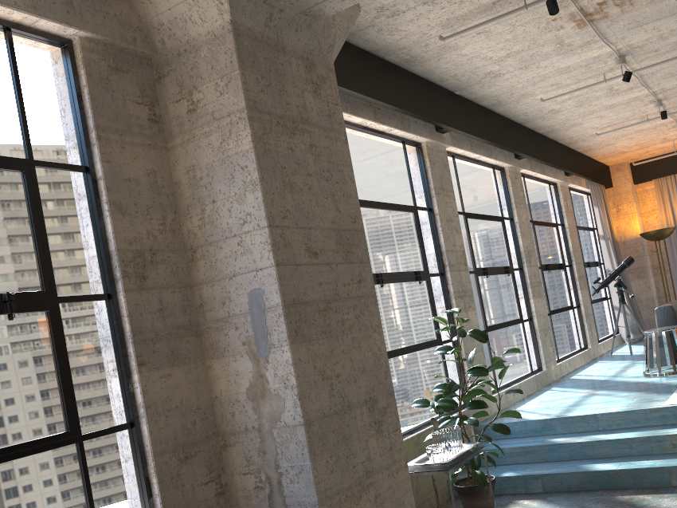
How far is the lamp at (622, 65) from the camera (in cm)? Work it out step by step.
Endpoints: (617, 56), (629, 82)
True span: about 27.5 cm
Span in pixels = sqrt((629 - 617)^2 + (82 - 56)^2) = 29 px
Focal length: about 710 px
Distance = focal length * true span / span in pixels = 710 * 27.5 / 29 = 673.3 cm
